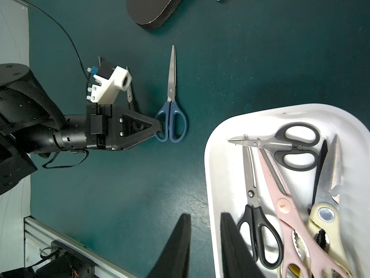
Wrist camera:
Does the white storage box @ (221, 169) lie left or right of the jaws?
right
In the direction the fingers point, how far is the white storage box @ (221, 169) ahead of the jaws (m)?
about 0.127m
